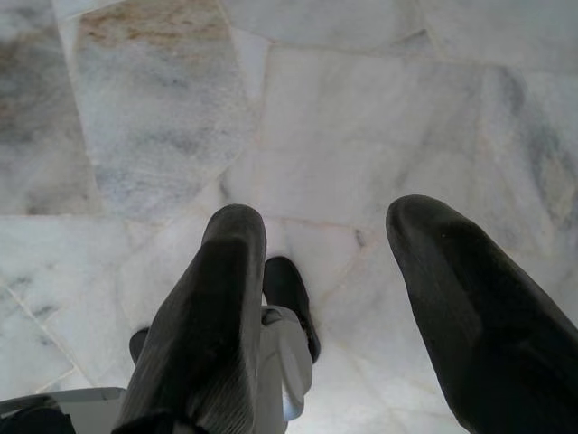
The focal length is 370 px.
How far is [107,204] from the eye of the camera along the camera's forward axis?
68.0 cm

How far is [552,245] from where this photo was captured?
65.1 cm

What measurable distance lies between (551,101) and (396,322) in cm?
48.9

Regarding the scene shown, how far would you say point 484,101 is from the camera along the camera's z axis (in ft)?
2.169

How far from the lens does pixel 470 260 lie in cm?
6.8

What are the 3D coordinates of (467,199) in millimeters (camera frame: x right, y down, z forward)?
(319, -29, 656)

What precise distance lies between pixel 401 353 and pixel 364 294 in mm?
123

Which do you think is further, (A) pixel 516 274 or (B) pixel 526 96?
(B) pixel 526 96

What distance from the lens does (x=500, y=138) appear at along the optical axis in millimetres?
659

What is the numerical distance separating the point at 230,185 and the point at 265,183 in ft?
0.207

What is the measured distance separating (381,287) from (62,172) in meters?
0.632

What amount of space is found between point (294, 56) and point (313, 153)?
0.184 m

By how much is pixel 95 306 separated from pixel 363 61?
2.218 feet

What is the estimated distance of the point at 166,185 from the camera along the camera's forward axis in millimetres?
673

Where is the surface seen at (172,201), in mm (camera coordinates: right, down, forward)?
(-219, -26, 672)

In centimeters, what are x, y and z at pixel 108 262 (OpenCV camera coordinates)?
(-34.0, 8.8, 67.9)

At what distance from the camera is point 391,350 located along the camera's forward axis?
0.649 meters

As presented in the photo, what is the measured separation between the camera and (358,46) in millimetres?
668

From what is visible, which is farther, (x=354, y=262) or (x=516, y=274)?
(x=354, y=262)

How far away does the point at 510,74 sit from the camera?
0.662 meters
